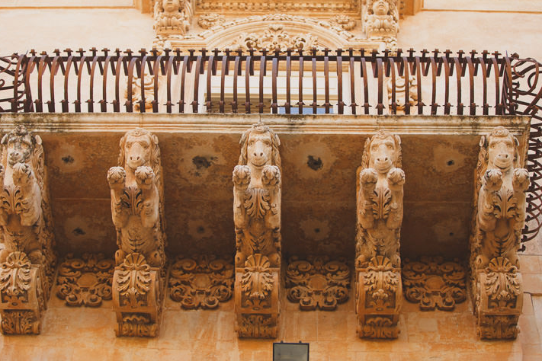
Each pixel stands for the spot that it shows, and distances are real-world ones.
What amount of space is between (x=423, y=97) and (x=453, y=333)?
304 cm

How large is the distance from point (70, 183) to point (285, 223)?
5.98ft

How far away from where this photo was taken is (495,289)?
8526mm

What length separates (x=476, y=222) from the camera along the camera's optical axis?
8819 mm

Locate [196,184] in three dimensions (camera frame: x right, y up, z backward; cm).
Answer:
(-62, -3, -905)

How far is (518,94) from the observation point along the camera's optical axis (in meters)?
9.50

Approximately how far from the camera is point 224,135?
28.9ft

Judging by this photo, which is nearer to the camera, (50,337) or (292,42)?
(50,337)

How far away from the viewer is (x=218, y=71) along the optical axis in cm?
1179

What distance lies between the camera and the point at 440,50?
468 inches

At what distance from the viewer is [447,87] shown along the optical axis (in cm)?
904

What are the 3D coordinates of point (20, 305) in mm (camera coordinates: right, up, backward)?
(-1969, -987, -8625)

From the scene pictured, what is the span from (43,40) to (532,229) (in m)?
5.72

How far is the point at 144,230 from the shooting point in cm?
862

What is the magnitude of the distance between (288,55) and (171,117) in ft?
4.56

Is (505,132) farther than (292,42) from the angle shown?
No

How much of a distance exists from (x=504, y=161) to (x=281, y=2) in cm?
481

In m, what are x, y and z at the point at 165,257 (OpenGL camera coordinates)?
(-0.88, -0.64, -9.08)

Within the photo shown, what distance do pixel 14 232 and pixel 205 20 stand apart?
4.44 meters

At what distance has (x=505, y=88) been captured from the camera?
931cm

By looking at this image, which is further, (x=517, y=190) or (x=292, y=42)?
(x=292, y=42)
